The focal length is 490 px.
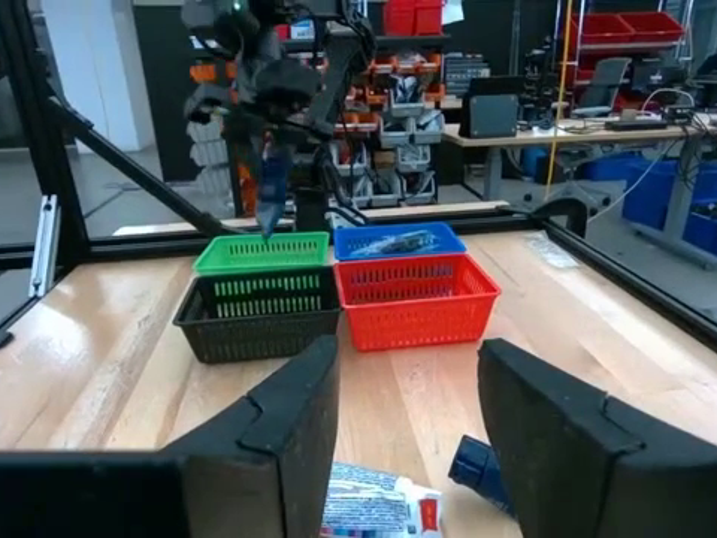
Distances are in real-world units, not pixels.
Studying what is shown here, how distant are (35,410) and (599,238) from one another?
323.1cm

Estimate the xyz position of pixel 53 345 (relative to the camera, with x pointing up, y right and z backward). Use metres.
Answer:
(-0.080, -0.319, -0.503)

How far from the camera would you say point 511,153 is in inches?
148.25

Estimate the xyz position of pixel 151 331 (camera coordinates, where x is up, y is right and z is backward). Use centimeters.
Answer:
(-6.7, -22.5, -52.5)

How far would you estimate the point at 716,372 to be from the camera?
415mm

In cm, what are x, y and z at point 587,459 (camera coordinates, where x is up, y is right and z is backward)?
(-2.5, 3.0, -6.3)

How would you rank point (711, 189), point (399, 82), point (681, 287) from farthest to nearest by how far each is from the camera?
point (711, 189) → point (681, 287) → point (399, 82)

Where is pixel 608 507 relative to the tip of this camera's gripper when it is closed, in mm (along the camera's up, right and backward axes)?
(-10, 20, 50)

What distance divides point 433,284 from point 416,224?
0.113m

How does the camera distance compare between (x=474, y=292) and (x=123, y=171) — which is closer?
(x=474, y=292)

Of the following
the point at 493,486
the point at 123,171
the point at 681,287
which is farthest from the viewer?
the point at 681,287

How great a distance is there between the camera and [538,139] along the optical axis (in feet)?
7.260

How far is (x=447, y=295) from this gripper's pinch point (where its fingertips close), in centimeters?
45.6

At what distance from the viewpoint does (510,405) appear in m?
0.086

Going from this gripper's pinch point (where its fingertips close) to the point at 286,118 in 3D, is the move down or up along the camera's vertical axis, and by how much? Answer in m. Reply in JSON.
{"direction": "up", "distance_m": 0.197}

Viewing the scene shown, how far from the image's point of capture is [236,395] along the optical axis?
41.5cm

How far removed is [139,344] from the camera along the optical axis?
1.636 feet

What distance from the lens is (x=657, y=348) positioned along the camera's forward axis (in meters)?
0.452

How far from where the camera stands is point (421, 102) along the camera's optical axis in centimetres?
220.1

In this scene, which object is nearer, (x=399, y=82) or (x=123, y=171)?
(x=123, y=171)

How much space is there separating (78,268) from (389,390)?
539 mm

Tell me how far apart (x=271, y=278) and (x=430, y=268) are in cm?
17.7

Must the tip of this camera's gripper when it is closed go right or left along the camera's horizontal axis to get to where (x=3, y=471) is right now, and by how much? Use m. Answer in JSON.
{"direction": "left", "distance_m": 0.037}

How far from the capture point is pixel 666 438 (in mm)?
61

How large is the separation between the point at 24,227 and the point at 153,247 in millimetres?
2819

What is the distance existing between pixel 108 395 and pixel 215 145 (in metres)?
2.473

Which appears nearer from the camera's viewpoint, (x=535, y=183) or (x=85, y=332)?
(x=85, y=332)
